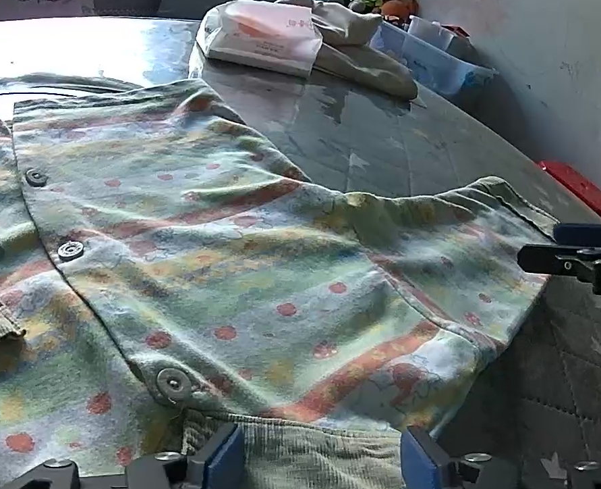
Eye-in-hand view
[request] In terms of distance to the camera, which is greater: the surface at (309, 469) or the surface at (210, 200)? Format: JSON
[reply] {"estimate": "surface at (210, 200)"}
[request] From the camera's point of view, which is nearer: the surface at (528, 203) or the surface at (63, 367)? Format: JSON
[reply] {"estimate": "surface at (63, 367)"}
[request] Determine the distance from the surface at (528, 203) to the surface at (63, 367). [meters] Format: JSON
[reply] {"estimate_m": 0.426}
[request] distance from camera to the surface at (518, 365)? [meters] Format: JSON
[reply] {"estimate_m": 0.261}
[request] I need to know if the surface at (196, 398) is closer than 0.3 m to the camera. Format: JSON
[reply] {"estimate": true}
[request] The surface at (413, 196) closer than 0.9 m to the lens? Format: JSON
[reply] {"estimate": true}
